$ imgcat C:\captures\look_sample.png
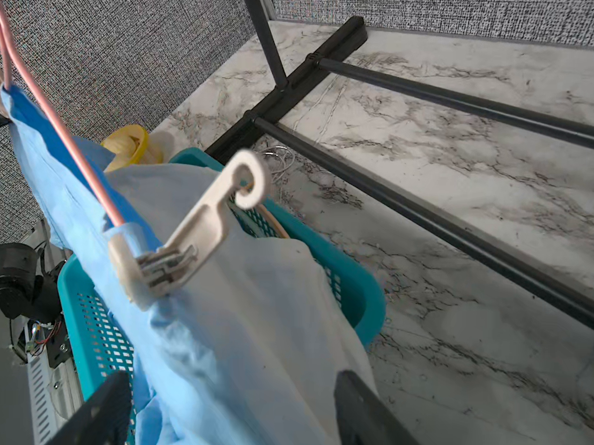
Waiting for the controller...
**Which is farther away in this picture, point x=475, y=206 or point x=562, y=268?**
point x=475, y=206

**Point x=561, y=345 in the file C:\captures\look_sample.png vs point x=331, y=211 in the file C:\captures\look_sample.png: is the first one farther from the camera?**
No.

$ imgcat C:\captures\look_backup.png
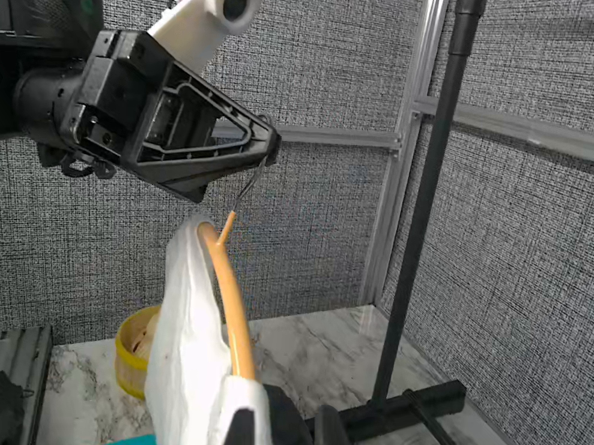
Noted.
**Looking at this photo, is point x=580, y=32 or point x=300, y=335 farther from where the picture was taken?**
point x=300, y=335

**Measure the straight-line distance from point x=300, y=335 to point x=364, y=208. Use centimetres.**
32.2

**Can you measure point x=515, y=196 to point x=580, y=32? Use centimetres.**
25.5

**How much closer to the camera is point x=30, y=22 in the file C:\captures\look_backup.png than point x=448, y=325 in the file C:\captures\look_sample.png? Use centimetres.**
9.0

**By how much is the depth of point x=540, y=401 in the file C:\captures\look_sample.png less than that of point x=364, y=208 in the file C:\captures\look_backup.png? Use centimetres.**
69.0

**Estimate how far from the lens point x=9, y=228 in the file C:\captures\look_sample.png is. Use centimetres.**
63.2

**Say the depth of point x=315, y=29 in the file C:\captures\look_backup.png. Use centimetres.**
77.7

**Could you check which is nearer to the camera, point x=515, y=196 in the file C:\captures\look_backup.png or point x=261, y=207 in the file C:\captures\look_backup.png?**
point x=515, y=196 in the file C:\captures\look_backup.png

